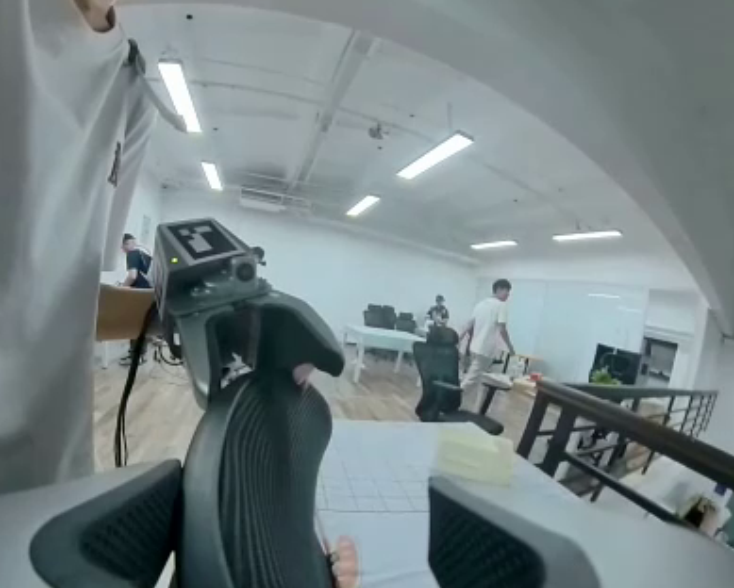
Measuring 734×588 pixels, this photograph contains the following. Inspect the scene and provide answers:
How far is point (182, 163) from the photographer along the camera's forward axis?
13.771 feet

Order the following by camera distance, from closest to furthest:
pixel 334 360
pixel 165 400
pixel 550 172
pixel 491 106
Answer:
pixel 334 360 → pixel 165 400 → pixel 491 106 → pixel 550 172

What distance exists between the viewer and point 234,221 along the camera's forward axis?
5056mm

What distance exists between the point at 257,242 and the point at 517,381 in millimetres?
4757

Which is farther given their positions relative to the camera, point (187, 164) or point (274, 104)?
point (187, 164)

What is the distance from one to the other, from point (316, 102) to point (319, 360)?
3.170 metres

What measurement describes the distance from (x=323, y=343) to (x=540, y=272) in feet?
20.459

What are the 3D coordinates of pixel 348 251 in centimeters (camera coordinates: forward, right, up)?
(563.9, -35.6, 83.5)

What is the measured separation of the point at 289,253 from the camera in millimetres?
5330

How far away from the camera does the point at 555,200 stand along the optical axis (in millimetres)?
4659

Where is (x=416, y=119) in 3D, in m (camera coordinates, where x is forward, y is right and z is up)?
(3.306, 0.645, 2.092)

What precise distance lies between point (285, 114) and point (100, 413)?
368.5cm

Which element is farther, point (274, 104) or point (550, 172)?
point (550, 172)

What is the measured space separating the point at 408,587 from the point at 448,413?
5.710 feet

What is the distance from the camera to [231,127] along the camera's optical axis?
337.4cm

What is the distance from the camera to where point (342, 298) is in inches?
220.06

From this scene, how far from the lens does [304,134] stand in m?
3.649

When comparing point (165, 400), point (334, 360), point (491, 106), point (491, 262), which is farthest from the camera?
point (491, 262)

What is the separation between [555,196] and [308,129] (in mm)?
4010

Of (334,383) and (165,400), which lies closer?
(165,400)

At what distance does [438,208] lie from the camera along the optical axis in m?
5.943

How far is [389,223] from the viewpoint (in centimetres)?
586.4

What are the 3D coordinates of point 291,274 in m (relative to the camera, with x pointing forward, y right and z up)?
(5.333, -1.419, 0.398)
